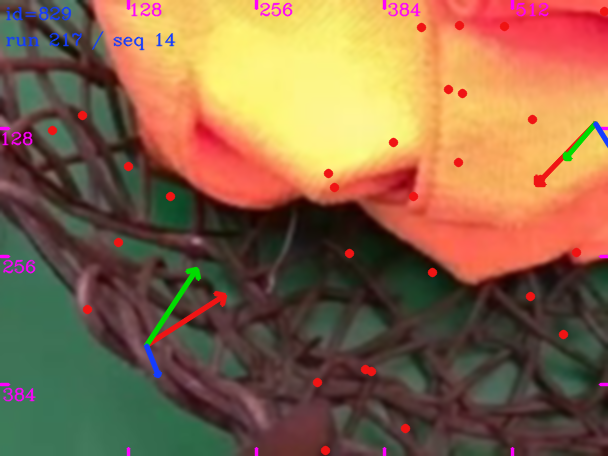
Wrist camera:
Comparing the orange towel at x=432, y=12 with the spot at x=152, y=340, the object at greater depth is the orange towel at x=432, y=12.
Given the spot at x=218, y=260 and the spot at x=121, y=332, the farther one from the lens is the spot at x=218, y=260.
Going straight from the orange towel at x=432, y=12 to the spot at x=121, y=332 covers 0.13 m.
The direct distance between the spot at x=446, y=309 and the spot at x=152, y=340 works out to 0.14 m.
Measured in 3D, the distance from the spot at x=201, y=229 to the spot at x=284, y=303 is 0.04 m.
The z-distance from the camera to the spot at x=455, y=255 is 0.28 m.
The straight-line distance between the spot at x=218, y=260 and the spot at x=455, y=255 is 0.08 m.
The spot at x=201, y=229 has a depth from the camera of 0.31 m.
